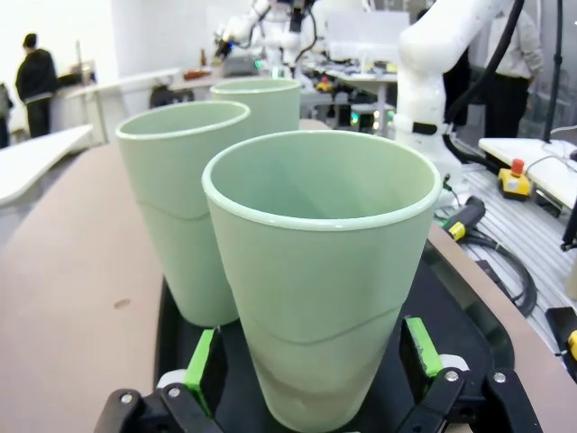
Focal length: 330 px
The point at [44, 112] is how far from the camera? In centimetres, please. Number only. 283.0
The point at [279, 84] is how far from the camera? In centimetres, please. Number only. 32.1
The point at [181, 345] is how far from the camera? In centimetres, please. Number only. 23.5
